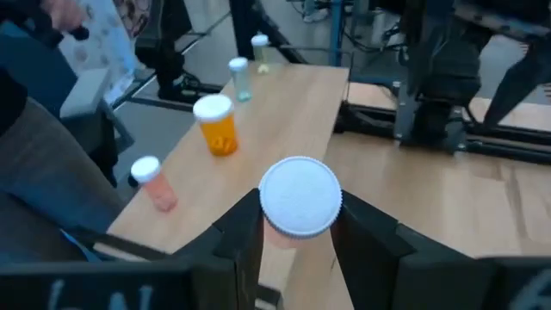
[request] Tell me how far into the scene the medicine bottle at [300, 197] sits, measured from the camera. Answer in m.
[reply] about 0.086 m
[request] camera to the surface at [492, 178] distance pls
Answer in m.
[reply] about 0.472 m
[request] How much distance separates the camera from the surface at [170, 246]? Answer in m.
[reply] about 0.273 m
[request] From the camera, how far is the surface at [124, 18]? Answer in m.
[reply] about 2.374 m
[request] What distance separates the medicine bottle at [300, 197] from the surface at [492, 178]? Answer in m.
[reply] about 0.533 m
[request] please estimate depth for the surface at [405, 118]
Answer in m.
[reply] about 0.555 m
